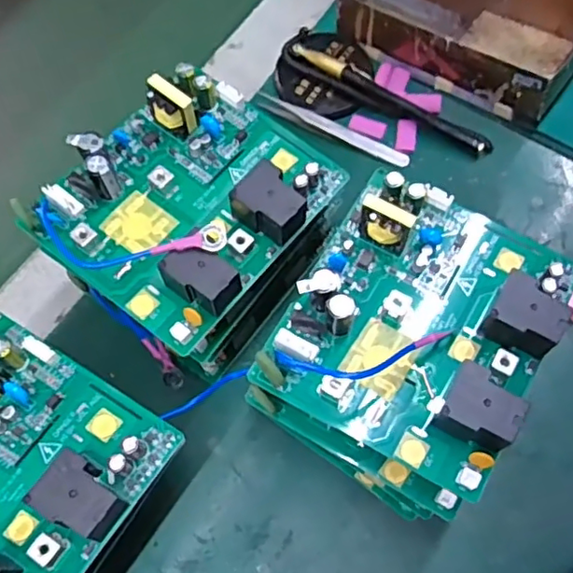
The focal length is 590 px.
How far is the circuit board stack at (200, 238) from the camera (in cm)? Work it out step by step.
Edge pixels: (68, 135), (280, 302)
Physical size parallel to the image plane ≈ 14.9 cm
Size in pixels = √((280 − 68)² + (302 − 135)²) = 270 px
Distance from the camera = focal length × physical size ÷ size in pixels = 590 × 14.9 ÷ 270 = 32.6 cm
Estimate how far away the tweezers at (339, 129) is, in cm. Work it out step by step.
Edge pixels: (254, 96), (409, 164)
Physical size parallel to the image plane ≈ 11.6 cm
Size in pixels = √((409 − 254)² + (164 − 96)²) = 169 px
Distance from the camera = focal length × physical size ÷ size in pixels = 590 × 11.6 ÷ 169 = 40.5 cm
